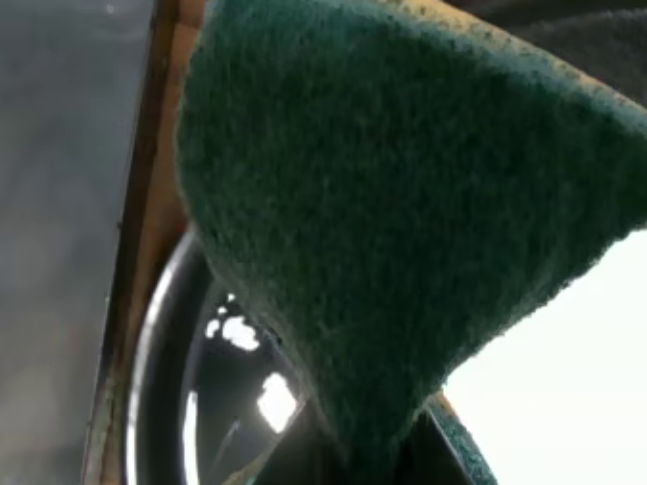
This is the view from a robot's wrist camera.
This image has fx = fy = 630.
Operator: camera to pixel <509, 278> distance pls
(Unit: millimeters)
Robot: 83
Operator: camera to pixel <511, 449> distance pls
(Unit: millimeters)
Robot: 234
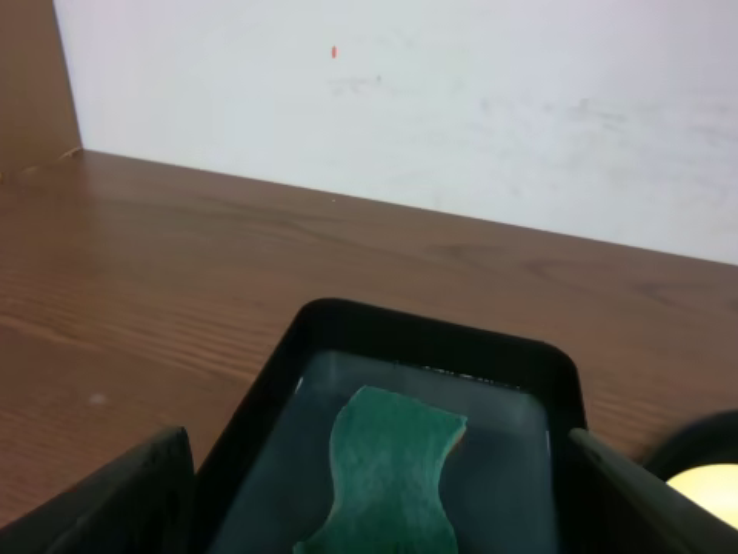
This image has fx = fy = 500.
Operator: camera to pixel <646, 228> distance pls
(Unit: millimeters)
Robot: 565
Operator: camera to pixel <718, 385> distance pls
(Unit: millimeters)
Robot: 377
